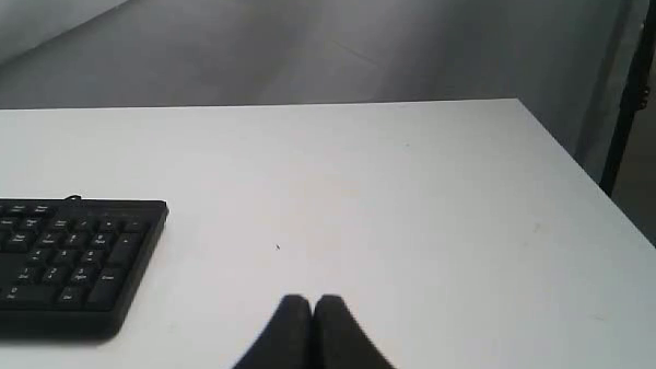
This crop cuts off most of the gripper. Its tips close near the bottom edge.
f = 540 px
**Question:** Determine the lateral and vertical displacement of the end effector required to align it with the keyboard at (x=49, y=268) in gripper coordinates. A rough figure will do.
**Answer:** 18 centimeters left, then 10 centimeters down

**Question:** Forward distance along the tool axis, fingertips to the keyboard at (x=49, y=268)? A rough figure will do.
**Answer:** 24 centimeters

